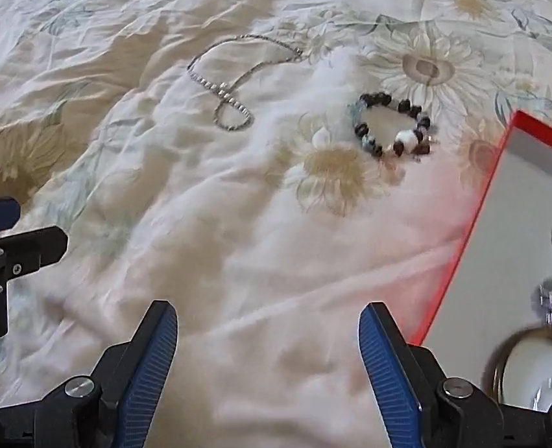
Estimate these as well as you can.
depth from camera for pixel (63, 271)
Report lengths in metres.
0.240 metres
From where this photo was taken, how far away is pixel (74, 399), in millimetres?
71 millimetres
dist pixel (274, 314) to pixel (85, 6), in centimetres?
47.9 centimetres
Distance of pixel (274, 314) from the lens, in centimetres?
22.3 centimetres
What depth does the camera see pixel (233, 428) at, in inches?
7.4 inches
